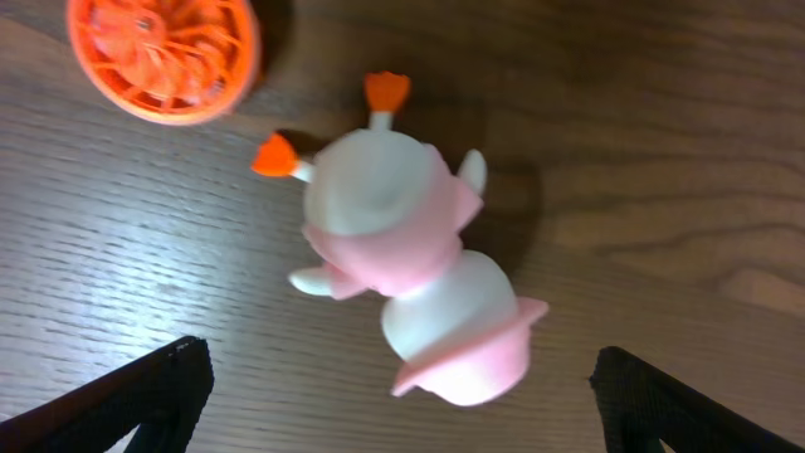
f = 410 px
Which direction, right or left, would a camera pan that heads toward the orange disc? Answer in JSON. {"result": "left"}
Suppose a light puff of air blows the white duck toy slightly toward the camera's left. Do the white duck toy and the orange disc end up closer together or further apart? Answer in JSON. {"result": "closer together"}
